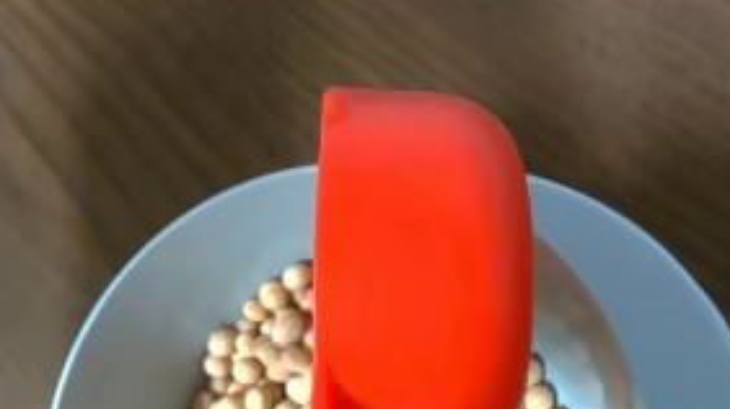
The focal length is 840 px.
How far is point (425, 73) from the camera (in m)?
0.26
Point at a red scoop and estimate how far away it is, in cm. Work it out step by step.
Location: (425, 288)
Edges: (316, 316), (531, 320)
Apparent span = √((531 - 316)² + (320 - 316)²) = 215 px
Actual span ≈ 2.6 cm
Depth = focal length · actual span / apparent span = 840 · 2.6 / 215 = 10.2 cm
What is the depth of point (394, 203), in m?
0.10
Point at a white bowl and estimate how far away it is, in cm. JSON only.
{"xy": [104, 405], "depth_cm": 18.9}
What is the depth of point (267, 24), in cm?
28.8
